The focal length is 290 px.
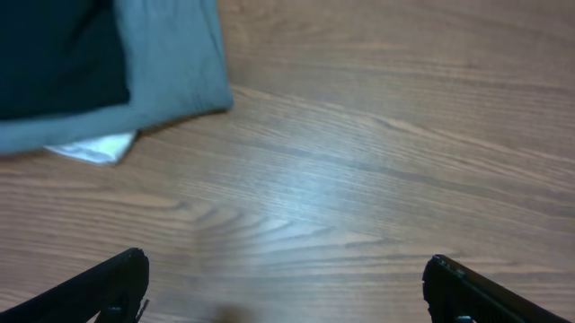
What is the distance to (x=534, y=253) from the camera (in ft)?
1.280

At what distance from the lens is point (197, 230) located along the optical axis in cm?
33.6

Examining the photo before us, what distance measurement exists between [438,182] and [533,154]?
0.165 m

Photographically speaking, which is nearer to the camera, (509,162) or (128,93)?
(128,93)

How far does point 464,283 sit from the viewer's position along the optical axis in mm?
75

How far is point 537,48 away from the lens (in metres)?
0.474

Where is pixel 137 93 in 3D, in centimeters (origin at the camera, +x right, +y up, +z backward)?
(-15.9, 7.3, -30.6)

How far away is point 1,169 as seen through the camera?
0.321 m

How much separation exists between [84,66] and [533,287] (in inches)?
22.97

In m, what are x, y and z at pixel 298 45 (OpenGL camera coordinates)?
(0.014, 0.166, -0.411)

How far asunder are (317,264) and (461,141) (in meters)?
0.269

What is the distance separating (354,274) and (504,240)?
21.6 cm

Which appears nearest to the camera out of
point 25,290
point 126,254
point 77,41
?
point 126,254

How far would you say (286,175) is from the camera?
1.202ft

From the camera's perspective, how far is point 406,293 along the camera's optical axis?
354mm

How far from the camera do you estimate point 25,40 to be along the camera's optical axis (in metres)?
0.251

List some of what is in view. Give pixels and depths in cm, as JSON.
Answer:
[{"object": "white cloth", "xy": [90, 147], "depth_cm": 30.9}]

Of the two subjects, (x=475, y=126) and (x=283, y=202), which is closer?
(x=283, y=202)
